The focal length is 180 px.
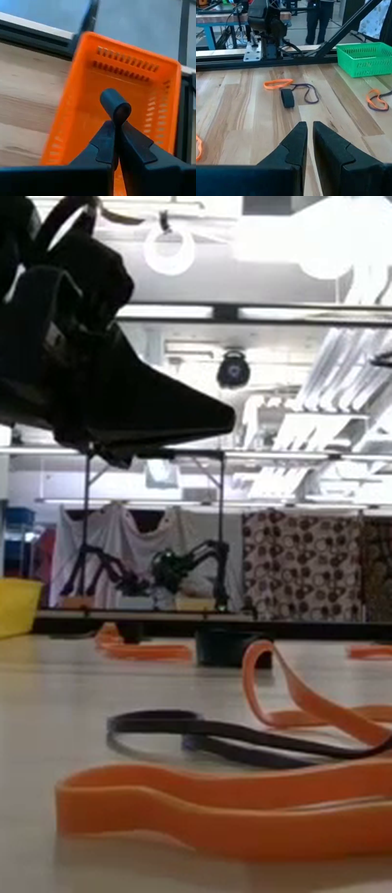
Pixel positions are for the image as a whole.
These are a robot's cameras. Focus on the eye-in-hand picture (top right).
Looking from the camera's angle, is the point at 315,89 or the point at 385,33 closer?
the point at 315,89

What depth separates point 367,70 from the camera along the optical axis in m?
0.45

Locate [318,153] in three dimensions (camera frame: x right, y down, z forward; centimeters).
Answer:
(1.2, 2.7, 8.6)

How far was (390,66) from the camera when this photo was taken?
1.494ft

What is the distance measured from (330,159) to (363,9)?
52.0 centimetres

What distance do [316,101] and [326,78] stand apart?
10.9 centimetres

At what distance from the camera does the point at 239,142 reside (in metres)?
0.28

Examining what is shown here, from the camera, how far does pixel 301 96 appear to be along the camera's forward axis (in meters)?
0.39

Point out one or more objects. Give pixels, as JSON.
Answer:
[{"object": "orange band", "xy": [278, 84]}, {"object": "black band", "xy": [287, 98]}]

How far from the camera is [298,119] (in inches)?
12.91

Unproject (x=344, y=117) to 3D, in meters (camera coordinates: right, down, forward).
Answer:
(0.095, 0.036, 0.329)

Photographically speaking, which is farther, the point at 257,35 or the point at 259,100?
the point at 257,35

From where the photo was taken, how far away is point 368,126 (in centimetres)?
30.8

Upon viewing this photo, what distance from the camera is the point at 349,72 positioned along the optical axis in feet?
1.53

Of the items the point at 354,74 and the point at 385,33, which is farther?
the point at 385,33

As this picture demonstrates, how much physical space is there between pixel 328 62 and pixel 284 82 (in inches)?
6.94

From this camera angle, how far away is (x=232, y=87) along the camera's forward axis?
1.408ft

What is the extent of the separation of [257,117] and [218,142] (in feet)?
0.26
